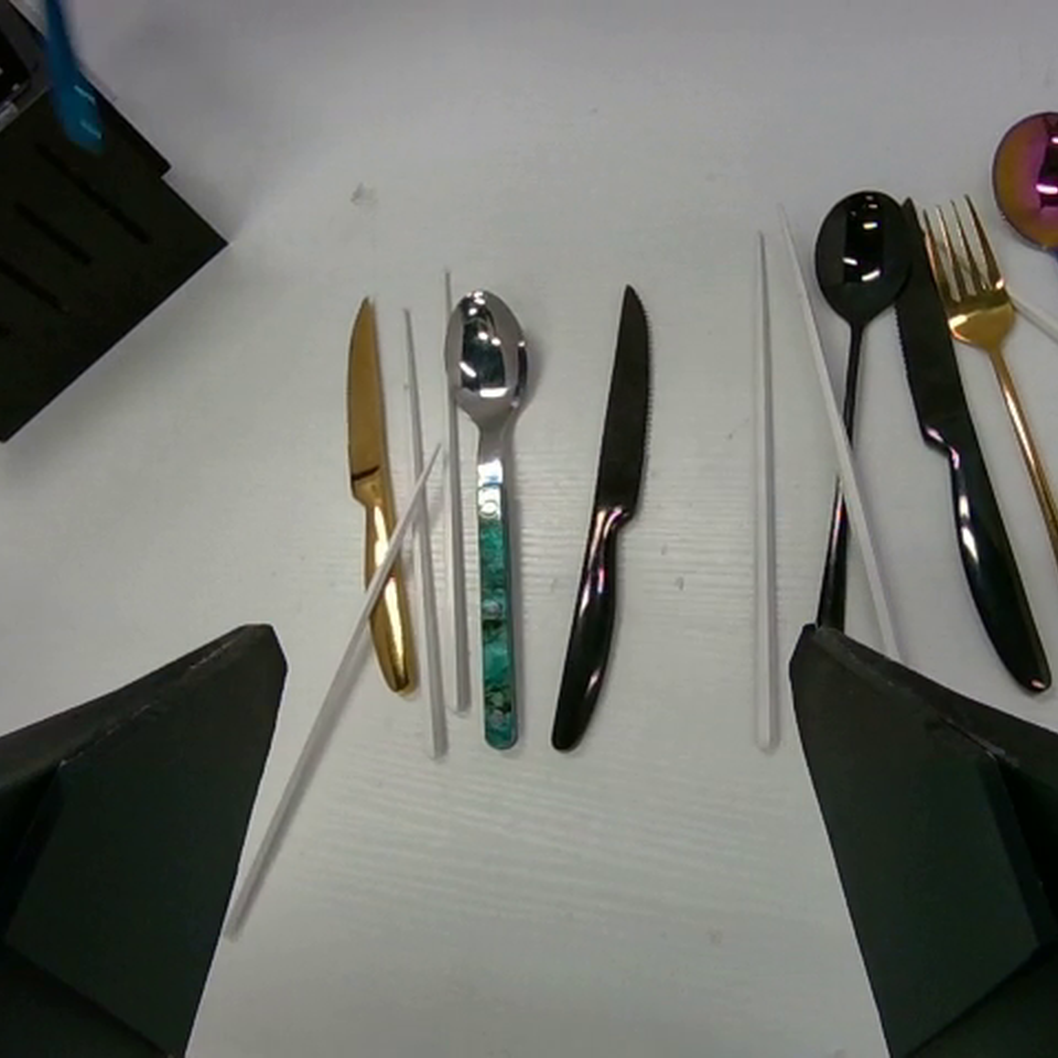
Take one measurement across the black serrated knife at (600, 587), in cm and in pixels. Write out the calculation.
Physical span ≈ 19.7 cm
Edges: (574, 748), (645, 313)
Span in pixels = √((645 - 574)² + (748 - 313)²) = 441 px
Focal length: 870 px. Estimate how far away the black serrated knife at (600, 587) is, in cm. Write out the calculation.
Depth = focal length · physical span / span in pixels = 870 · 19.7 / 441 = 38.9 cm
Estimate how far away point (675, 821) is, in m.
0.321
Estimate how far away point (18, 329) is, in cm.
48.4
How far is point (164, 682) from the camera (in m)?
0.113
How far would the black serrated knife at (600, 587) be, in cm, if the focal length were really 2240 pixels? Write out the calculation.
Depth = focal length · physical span / span in pixels = 2240 · 19.7 / 441 = 100.1 cm
